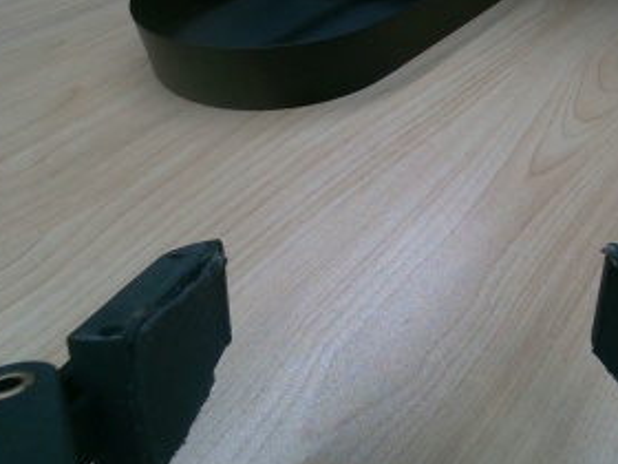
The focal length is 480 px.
Is the tray at column 226, row 76 located more distant from the camera compared to the spot at column 51, row 109? No
Report the depth value at the table at column 515, row 197. Use centimetres. About 17.4 cm
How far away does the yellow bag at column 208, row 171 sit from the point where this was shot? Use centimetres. I don't see a yellow bag.
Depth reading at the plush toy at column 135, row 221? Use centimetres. This photo doesn't show any plush toy.
